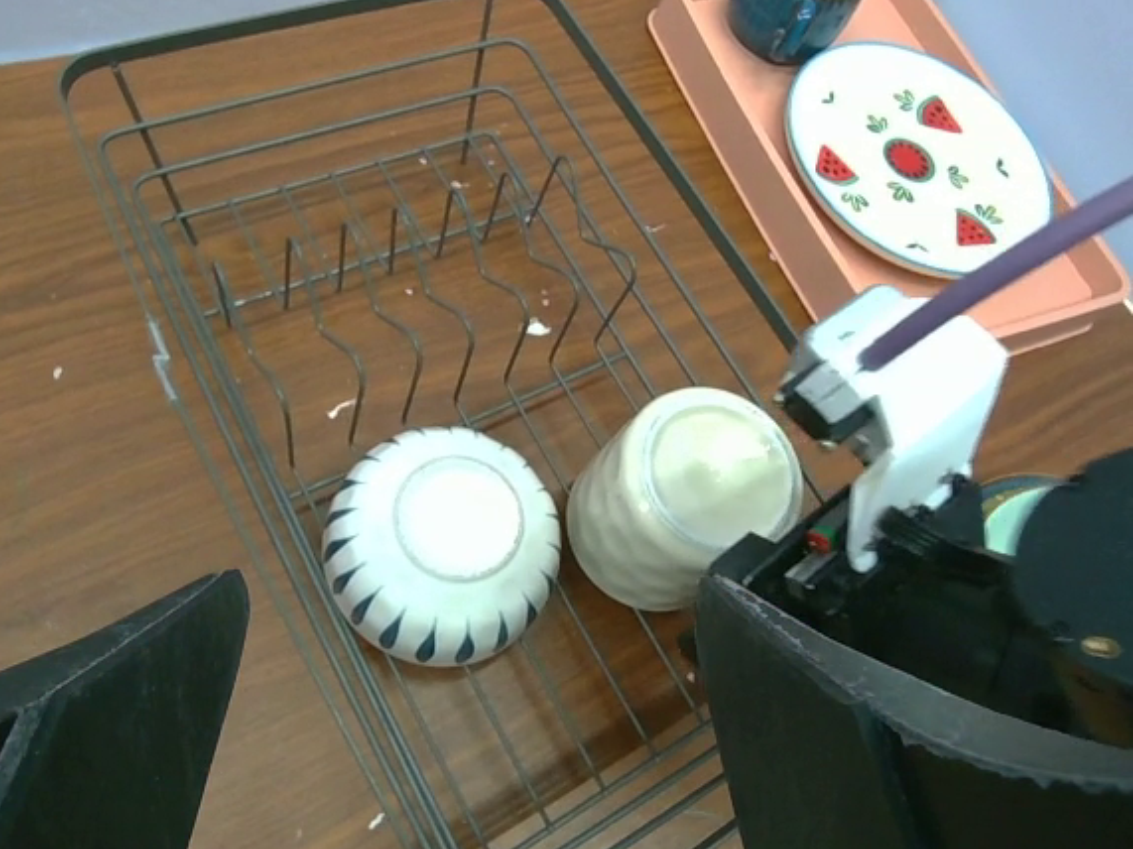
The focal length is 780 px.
Suppose I mirror this picture across its horizontal axis. Would the mug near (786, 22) then appear on the right or left? Return JSON.
=> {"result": "right"}
If this photo were rotated a quarter turn anticlockwise, which part would the mug end up in, bottom or top? Return JSON.
=> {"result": "top"}
